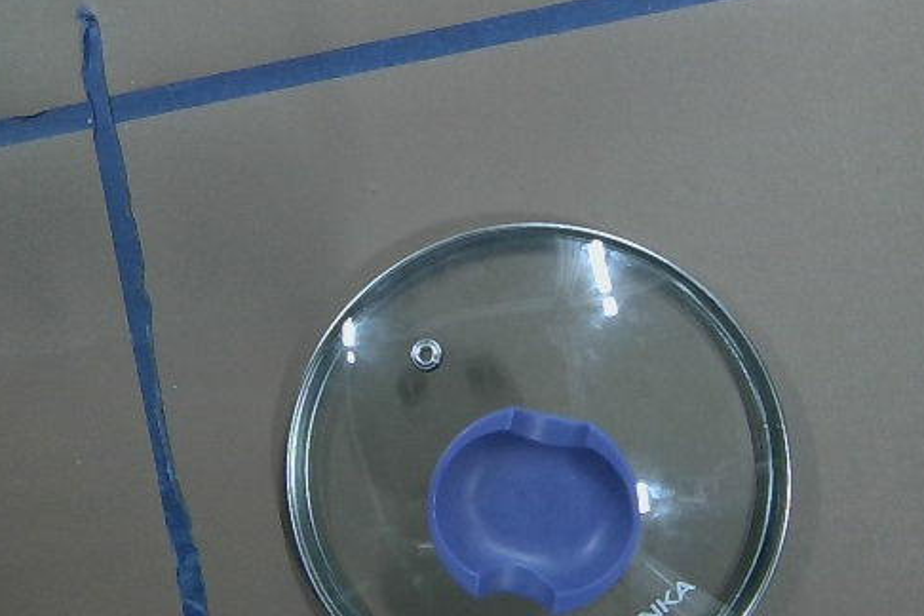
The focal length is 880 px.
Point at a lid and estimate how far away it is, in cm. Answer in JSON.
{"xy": [539, 476], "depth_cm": 26.7}
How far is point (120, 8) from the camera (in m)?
0.319
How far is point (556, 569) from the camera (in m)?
0.265
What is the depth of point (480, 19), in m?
0.313
